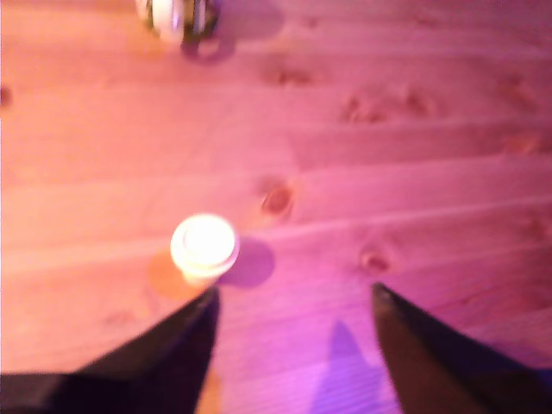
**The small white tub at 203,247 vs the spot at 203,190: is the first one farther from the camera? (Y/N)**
N.

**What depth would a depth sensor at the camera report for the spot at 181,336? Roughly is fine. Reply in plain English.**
The camera is 4 inches from the spot at 181,336.

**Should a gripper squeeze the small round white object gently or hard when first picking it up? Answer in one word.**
Gently

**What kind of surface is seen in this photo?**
It is a wooden surface with visible planks and dark knots.

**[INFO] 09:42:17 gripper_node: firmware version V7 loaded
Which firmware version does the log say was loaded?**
Version V7

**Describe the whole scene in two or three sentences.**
A small, round white object sits on a knotty plank surface lit in orange, pink and purple. Another small object with white and dark parts is cut off by the top edge. The dark, blurry gripper fingers come in from the bottom.

